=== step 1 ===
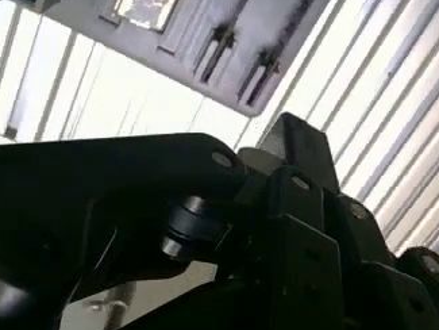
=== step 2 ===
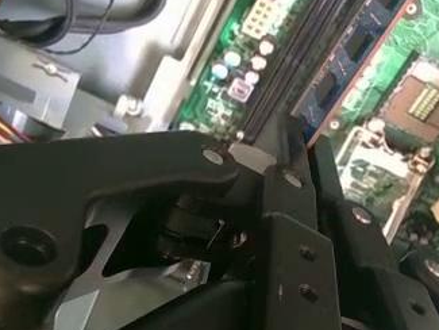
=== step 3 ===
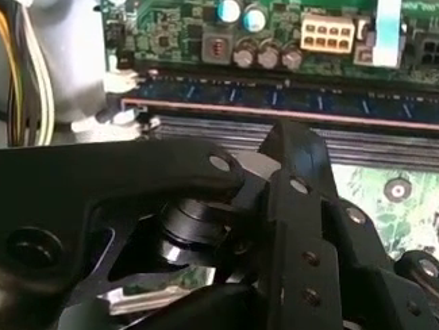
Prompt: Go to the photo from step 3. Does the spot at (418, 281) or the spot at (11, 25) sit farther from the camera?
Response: spot at (11, 25)

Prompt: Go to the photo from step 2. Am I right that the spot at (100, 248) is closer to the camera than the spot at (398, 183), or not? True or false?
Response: true

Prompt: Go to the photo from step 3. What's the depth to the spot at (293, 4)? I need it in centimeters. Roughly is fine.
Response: 19

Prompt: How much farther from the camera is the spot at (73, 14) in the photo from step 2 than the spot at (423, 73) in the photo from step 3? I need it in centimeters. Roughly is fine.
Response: 7

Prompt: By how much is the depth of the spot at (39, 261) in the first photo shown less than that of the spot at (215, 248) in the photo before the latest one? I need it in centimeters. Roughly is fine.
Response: 4

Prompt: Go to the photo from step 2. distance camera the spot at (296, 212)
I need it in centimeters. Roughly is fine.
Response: 11

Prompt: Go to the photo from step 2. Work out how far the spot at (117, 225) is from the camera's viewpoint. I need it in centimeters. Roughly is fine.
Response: 10

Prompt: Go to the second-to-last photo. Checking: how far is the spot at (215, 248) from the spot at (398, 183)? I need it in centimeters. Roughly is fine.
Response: 23

